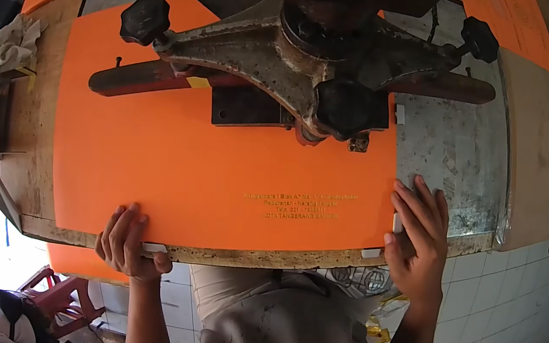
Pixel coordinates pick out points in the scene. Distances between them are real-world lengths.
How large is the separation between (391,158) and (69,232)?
488mm

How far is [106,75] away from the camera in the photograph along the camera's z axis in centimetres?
23.4

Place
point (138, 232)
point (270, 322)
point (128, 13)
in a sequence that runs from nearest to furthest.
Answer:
point (128, 13) < point (138, 232) < point (270, 322)

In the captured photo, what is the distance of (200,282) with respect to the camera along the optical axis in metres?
0.56

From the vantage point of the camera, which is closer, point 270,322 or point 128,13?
point 128,13

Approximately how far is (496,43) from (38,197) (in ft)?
2.03

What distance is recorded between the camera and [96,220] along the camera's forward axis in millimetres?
318

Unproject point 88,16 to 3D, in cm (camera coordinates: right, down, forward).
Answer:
(-31.3, -26.5, 30.9)

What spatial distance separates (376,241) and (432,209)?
0.289ft

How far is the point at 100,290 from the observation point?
119.9cm

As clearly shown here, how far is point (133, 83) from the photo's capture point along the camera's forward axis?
0.24 m

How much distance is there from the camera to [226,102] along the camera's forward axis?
0.907ft

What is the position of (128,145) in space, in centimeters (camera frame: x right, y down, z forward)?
(-19.2, -3.4, 31.1)

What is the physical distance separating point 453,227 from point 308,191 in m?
0.24

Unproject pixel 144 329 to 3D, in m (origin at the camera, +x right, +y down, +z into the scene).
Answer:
(-0.212, 0.263, 0.344)

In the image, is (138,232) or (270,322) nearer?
(138,232)

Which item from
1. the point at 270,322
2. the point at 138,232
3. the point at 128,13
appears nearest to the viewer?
the point at 128,13

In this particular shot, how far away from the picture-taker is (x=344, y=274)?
0.55m

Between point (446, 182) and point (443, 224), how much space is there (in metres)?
0.06

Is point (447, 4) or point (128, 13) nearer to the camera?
point (128, 13)

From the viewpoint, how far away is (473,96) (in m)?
0.25

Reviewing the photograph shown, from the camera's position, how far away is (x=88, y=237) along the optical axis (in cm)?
32.0

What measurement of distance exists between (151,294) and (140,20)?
1.235 feet
